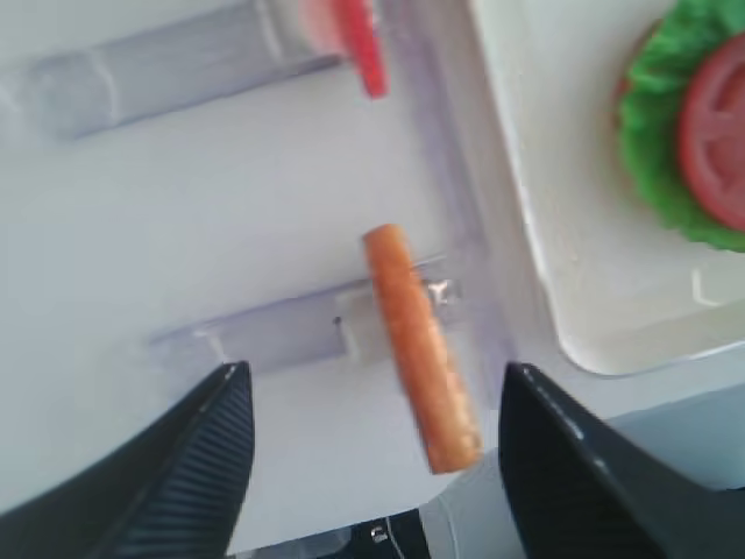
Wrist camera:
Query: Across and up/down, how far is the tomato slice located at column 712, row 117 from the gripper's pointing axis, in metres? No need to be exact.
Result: Right by 0.14 m, then up by 0.04 m.
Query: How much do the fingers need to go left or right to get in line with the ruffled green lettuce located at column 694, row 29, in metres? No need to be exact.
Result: Right by 0.13 m.
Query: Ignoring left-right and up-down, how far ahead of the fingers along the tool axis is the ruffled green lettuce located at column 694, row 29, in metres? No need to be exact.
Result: Roughly 0.15 m.
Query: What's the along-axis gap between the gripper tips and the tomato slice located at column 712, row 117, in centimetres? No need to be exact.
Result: Roughly 13 cm.
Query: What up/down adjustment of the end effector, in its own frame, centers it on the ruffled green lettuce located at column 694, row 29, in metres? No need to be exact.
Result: Up by 0.07 m.
